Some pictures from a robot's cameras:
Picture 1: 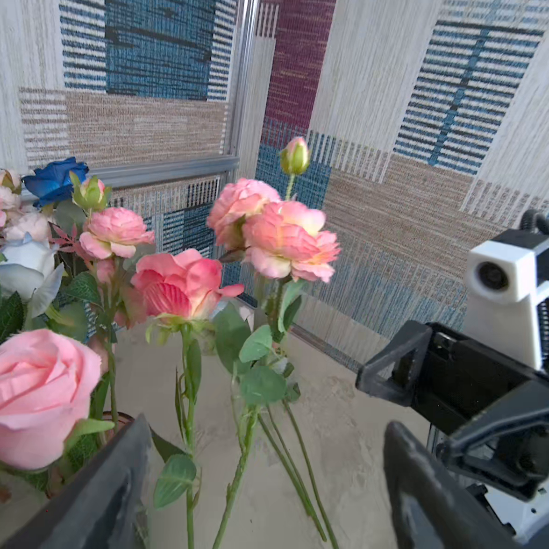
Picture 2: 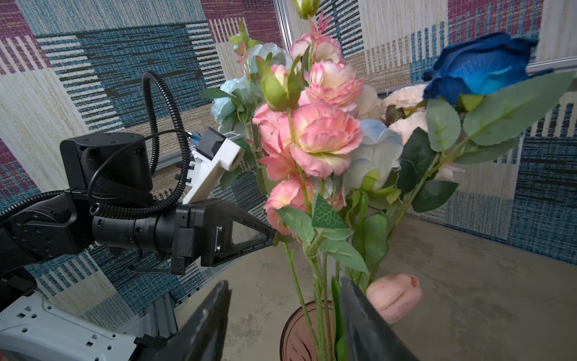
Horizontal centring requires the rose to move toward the left.
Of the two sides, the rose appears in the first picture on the left.
